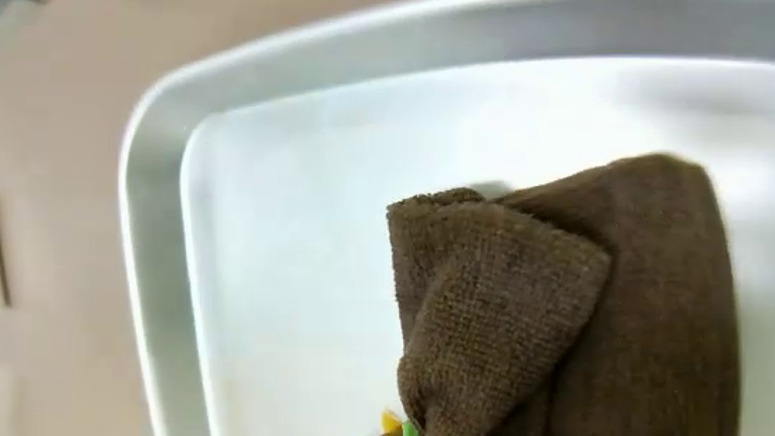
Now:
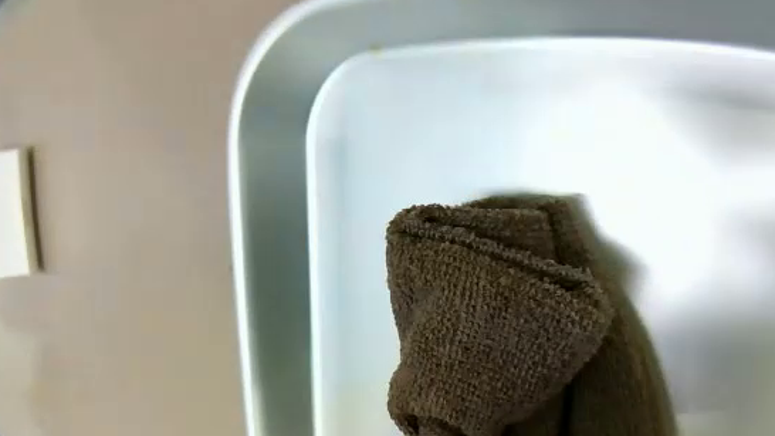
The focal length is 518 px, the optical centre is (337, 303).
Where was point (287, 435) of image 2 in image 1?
[190, 426]
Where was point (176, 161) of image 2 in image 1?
[99, 207]
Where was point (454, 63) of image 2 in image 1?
[272, 117]
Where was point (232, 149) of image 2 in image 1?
[123, 199]
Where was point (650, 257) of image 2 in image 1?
hidden
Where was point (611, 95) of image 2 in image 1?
[380, 128]
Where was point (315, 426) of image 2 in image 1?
[212, 419]
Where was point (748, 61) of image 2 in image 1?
[491, 75]
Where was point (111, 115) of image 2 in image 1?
[51, 170]
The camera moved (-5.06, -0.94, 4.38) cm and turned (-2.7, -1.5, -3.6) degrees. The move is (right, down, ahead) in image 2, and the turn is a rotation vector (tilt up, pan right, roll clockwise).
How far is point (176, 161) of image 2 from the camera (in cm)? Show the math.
Match in image 1: (99, 207)
Lens distortion: too large to triangulate
Depth ≈ 23.6 cm
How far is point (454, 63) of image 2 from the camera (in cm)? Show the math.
Match in image 1: (272, 117)
Lens distortion: too large to triangulate
Depth ≈ 14.2 cm
